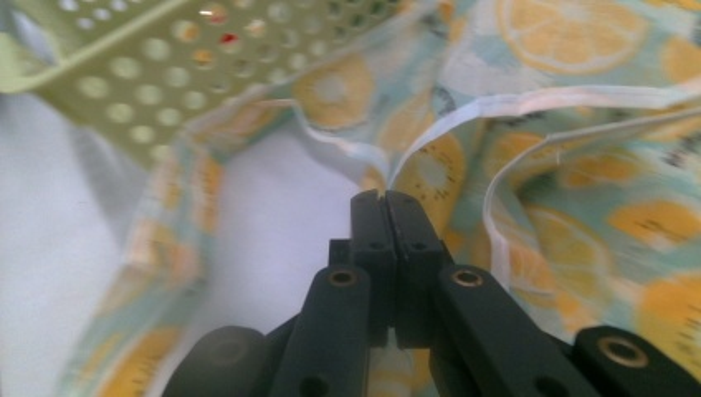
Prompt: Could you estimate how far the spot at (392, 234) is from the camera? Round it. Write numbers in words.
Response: Three inches.

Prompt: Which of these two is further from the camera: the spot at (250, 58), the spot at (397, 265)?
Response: The spot at (250, 58).

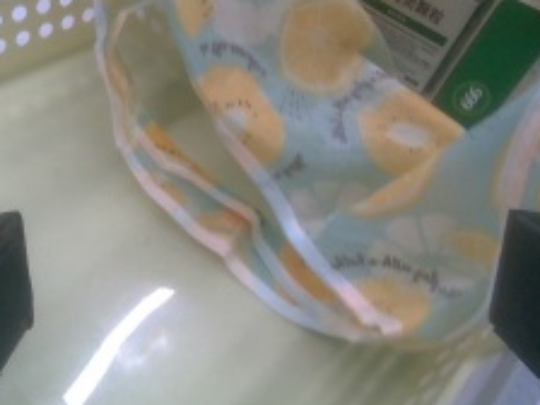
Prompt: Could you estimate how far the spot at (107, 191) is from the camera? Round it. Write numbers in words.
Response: Ten inches.

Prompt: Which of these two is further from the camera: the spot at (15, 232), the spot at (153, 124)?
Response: The spot at (153, 124).

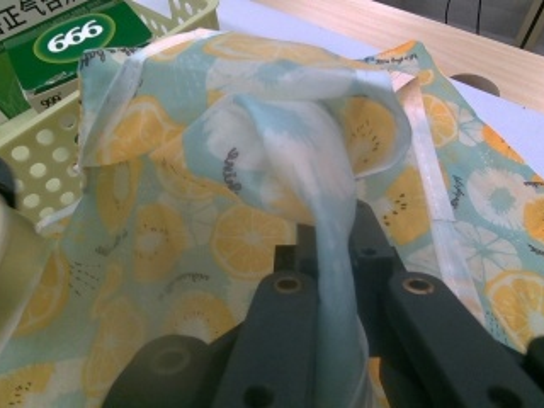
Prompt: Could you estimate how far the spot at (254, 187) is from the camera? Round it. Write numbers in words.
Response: Four inches.

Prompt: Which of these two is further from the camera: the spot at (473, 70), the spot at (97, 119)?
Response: The spot at (473, 70).

